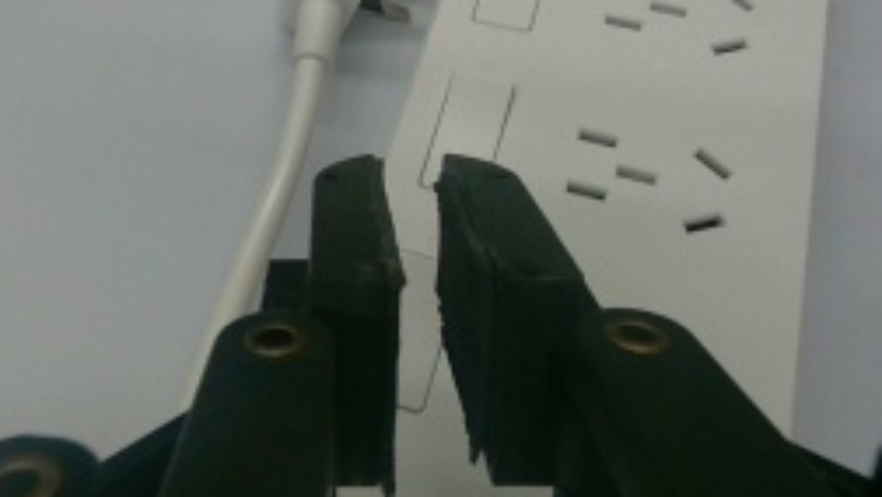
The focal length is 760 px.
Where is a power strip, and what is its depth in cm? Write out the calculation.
Position in the image: (617, 75)
Edge pixels: (403, 117), (815, 152)
Apparent size = sqrt((815 - 403)^2 + (152 - 117)^2) = 413 px
Physical size: about 8.6 cm
Depth = focal length * physical size / apparent size = 760 * 8.6 / 413 = 15.8 cm
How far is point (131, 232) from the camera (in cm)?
18.9
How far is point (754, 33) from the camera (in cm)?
17.0
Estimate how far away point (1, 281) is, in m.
0.187
